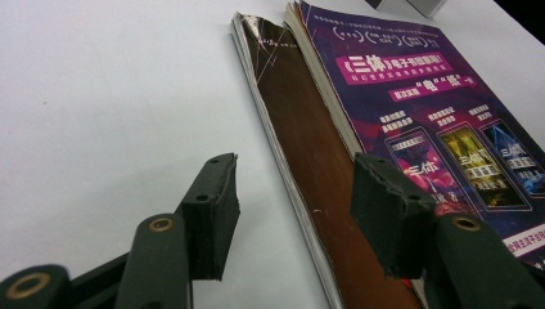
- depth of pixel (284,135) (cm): 16
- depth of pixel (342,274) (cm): 13
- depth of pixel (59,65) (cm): 15
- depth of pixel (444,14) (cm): 36
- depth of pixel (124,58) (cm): 16
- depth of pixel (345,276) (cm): 13
